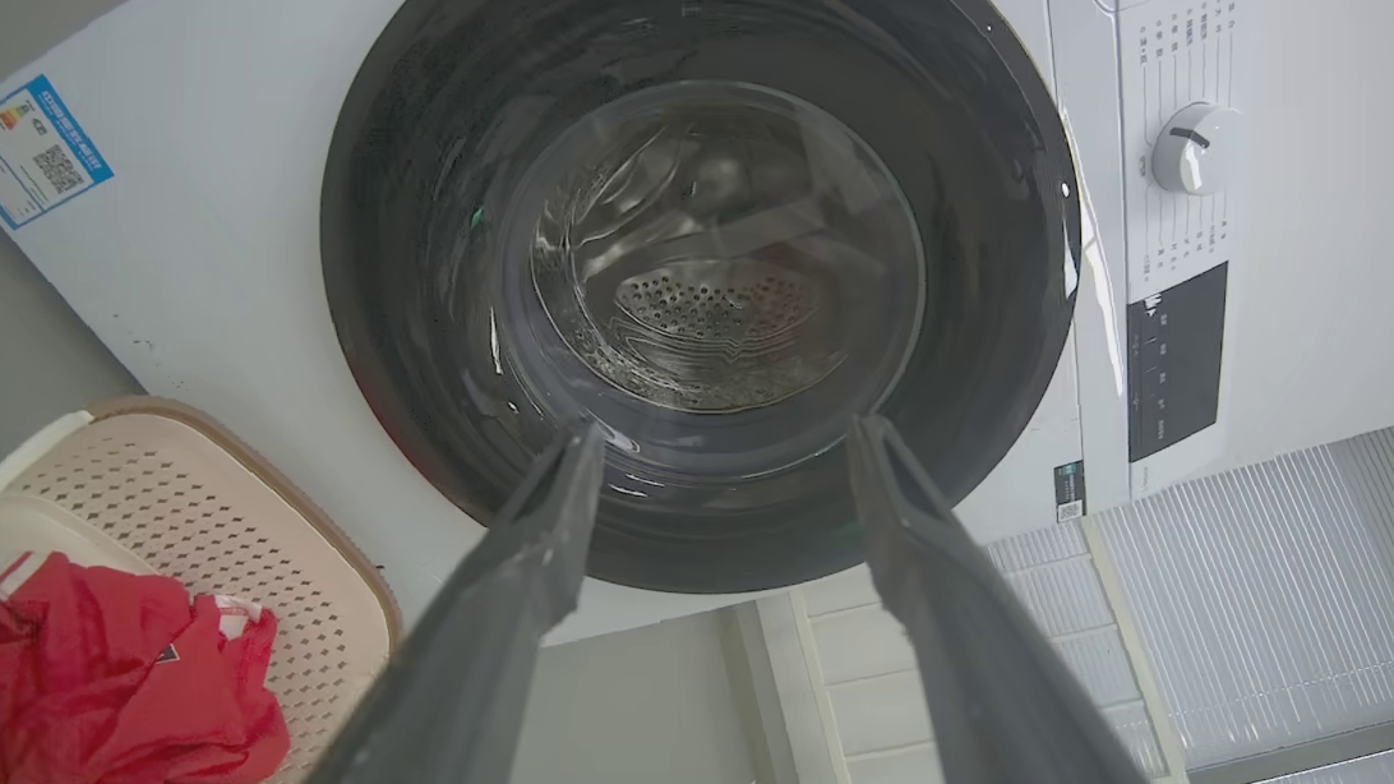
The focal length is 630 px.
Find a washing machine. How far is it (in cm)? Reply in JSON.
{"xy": [461, 202], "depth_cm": 40.0}
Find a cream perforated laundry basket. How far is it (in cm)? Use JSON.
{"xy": [137, 493], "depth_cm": 43.5}
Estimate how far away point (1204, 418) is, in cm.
52.9
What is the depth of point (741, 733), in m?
1.683
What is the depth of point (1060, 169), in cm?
37.5
